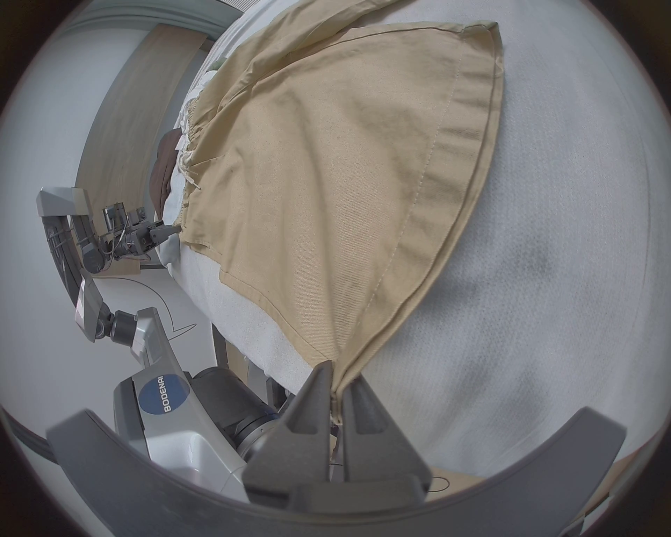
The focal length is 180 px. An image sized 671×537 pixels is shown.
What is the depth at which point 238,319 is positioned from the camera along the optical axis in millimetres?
200

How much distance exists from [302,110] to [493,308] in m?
0.182

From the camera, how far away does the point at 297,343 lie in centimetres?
12.3

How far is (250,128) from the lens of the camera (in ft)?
0.498

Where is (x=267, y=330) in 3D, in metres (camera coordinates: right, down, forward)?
(-0.065, 0.058, 0.164)

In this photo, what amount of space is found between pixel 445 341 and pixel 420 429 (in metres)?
0.067

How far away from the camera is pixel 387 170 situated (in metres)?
0.088

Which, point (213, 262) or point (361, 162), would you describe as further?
point (213, 262)

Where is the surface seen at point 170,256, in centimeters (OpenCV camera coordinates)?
(-41.6, -3.3, 36.0)

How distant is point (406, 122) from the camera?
0.257ft

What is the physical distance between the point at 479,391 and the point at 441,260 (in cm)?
7.5

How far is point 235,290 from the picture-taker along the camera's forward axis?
0.172m

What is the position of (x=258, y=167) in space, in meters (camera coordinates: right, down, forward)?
(-0.070, -0.093, 0.145)

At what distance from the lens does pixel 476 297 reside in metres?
0.071

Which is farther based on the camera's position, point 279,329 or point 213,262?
point 213,262

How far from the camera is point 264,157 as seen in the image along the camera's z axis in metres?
0.140

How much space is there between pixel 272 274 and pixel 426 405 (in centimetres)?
14.2

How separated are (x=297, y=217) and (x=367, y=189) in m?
0.050

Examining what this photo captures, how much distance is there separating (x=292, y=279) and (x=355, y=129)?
104mm

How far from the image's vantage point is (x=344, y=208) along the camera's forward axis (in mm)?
99

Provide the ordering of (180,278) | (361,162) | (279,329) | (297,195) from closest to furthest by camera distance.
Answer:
(361,162), (297,195), (279,329), (180,278)

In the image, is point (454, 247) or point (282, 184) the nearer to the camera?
point (454, 247)

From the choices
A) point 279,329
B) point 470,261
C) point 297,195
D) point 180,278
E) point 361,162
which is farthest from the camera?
point 180,278
